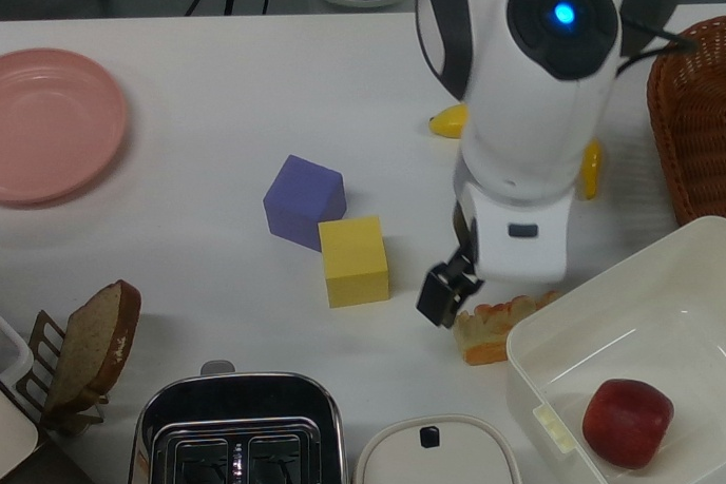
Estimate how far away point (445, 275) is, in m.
0.753
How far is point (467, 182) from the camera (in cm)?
66.6
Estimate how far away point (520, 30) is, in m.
0.545
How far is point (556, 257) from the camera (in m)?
0.662
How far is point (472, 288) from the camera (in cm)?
78.9
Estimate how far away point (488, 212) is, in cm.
65.9
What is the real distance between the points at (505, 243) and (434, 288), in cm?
11.9
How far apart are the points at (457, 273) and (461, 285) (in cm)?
3.5
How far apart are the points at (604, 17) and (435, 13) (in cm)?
11.6
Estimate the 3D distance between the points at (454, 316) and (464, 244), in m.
0.099
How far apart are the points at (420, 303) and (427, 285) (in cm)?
2.8
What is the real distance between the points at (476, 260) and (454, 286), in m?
0.084
